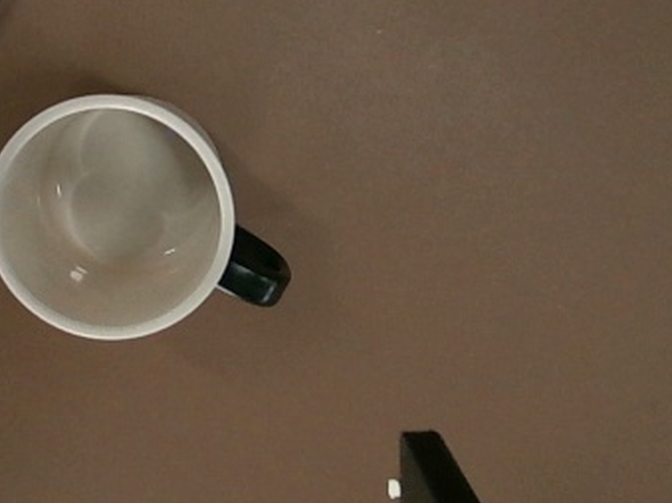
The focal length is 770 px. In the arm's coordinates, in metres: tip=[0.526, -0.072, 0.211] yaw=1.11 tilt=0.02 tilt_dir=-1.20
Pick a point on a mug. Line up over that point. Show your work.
Mug: at (113, 232)
Spot straight below the gripper: (199, 280)
Error right in the picture ≈ -0.044 m
Error up in the picture ≈ -0.001 m
Picture right, in the arm's axes = (cos(yaw), sin(yaw)) = (cos(1.11), sin(1.11)) = (0.445, 0.896)
Picture up, in the arm's axes = (-sin(yaw), cos(yaw)) = (-0.896, 0.445)
Move = error right * picture right + error up * picture up = -0.044 * (0.445, 0.896) + (-0.001) * (-0.896, 0.445) = (-0.019, -0.040) m
Goal = tip + move = (0.526, -0.072) + (-0.019, -0.040) = (0.507, -0.112) m
Distance to move = sqrt((-0.019)^2 + (-0.040)^2) = 0.044 m
Lined up before moving (within 0.02 m)? 0.044 >= 0.02, so no
